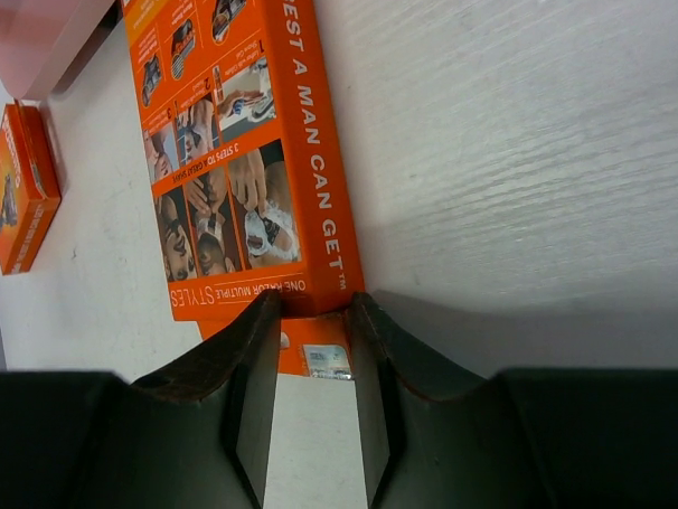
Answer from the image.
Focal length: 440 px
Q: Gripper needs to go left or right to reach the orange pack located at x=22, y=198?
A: Left.
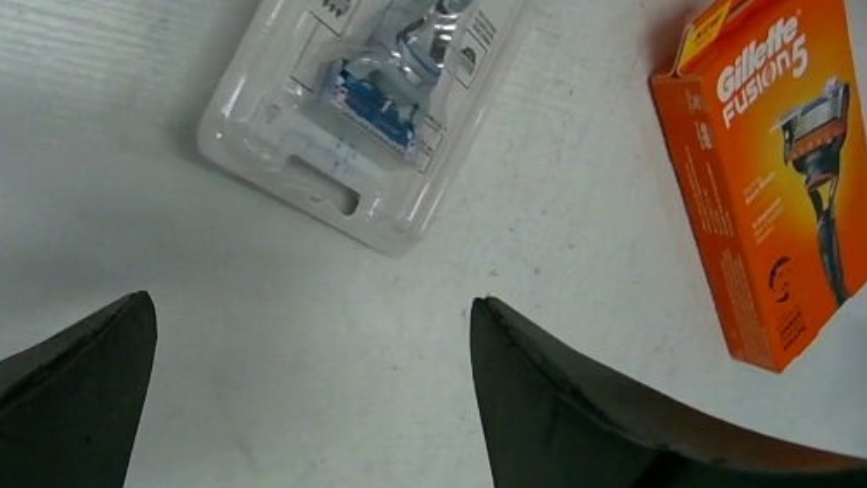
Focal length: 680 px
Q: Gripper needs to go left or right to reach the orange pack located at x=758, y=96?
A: Right.
